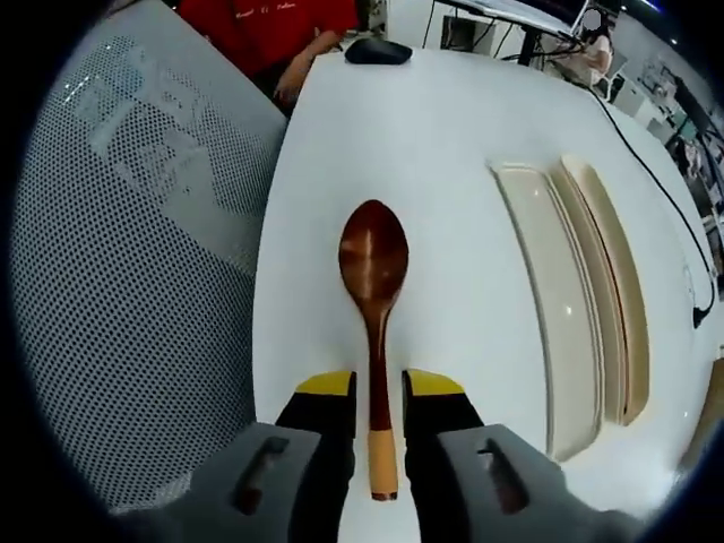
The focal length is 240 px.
If you measured straight from pixel (232, 396) to pixel (454, 74) with a ruler, what would you get?
A. 436 millimetres
B. 275 millimetres
A.
So how much further back is pixel (454, 74) than pixel (334, 145), then?
A. 52 millimetres
B. 26 millimetres
C. 105 millimetres
A.
What's the extra depth of pixel (361, 111) beyond pixel (515, 341)?
A. 47 millimetres
B. 15 millimetres
C. 83 millimetres
D. 27 millimetres
C.
